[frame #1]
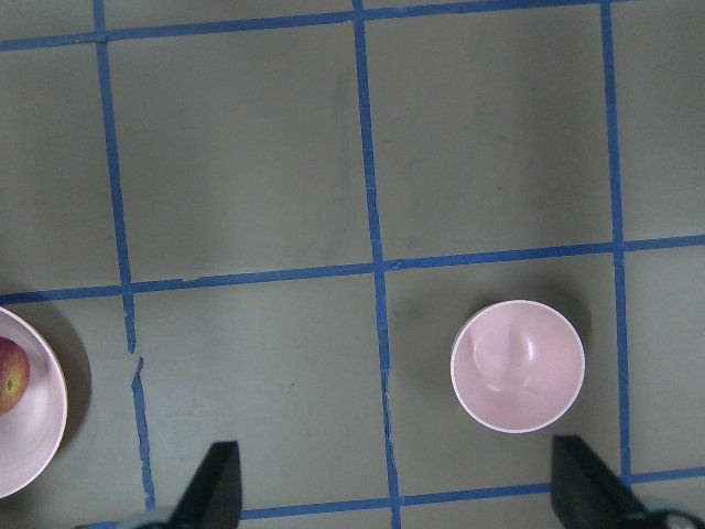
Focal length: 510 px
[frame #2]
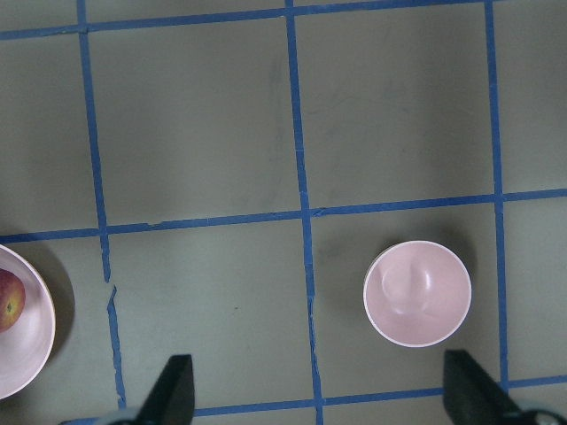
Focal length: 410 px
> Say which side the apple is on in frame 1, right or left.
left
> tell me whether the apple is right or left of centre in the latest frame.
left
